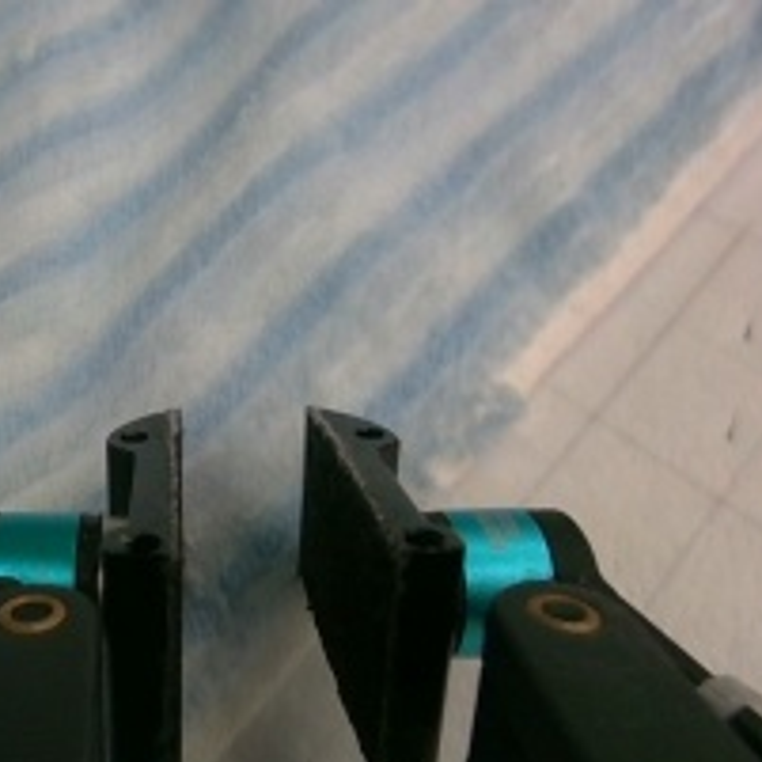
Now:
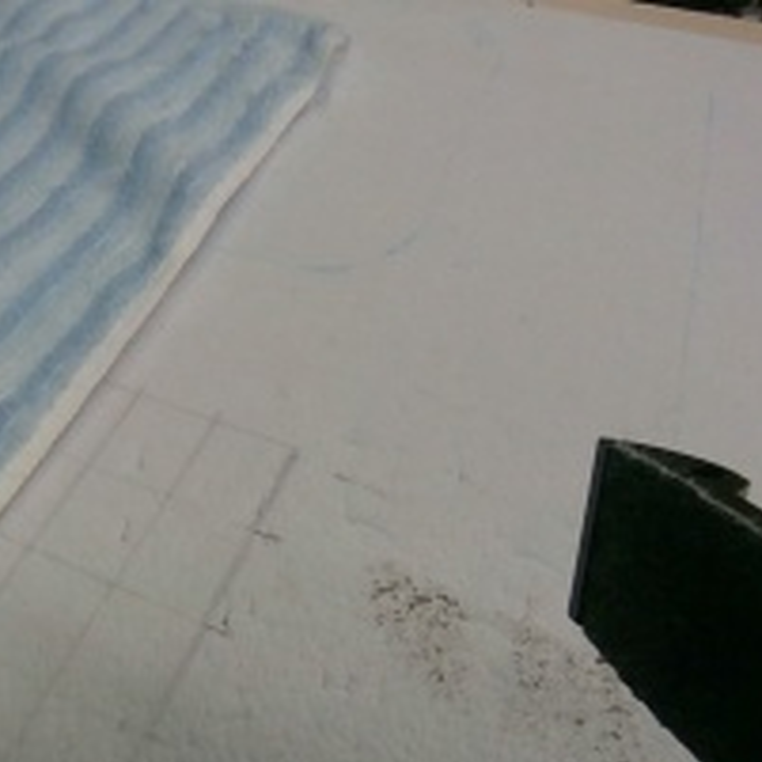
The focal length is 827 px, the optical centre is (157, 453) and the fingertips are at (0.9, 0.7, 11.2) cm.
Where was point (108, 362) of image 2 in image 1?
[713, 176]
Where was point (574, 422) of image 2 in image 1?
out of view
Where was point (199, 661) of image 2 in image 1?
out of view
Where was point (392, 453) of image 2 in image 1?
out of view
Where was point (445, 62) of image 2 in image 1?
out of view
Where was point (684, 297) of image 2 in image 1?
out of view
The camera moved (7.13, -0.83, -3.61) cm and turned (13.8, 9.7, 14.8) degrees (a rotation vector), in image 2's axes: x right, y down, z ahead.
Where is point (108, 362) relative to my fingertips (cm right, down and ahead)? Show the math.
Same point in image 1: (713, 176)
Lens distortion: small
Without the rotation = (713, 176) rotated by (-13.8, -9.7, -14.8) degrees = (453, 301)
Disparity in x = 453 − 108 = 345 px
Pixels from centre = 453 − 157 = 296 px
Depth = (focal length × move right − pixels from centre × move ahead) / disparity = (827 × 7.13 − 296 × (-3.61)) / 345 = (5896.51 − (-1068.56)) / 345 = 6965.07 / 345 = 20.2 cm
Right of the camera = (x − centre x) × depth / focal length = (108 − 157) × 20.2 / 827 = -1.2 cm
Down from the camera = (y − centre y) × depth / focal length = (362 − 453) × 20.2 / 827 = -2.2 cm
Offset = (right, down, depth) − fingertips = (-1.2, -2.2, 20.2) − (0.9, 0.7, 11.2) = (-2.1, -2.9, 9.0) cm
Between the fingers? no
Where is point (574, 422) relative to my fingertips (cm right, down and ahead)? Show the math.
Same point in image 1: out of view, so can't triangulate
Depth ≈ 18.6 cm
Right of the camera = (x − centre x) × depth / focal length = (574 − 157) × 18.6 / 827 = 9.4 cm
Down from the camera = (y − centre y) × depth / focal length = (422 − 453) × 18.6 / 827 = -0.7 cm
Offset = (right, down, depth) − fingertips = (9.4, -0.7, 18.6) − (0.9, 0.7, 11.2) = (8.5, -1.4, 7.4) cm
Between the fingers? no
